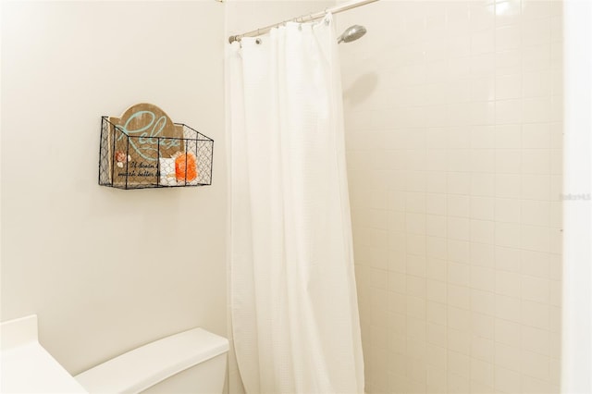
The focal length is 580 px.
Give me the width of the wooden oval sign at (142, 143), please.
0.26 m.
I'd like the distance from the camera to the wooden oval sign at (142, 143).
1.75 m.
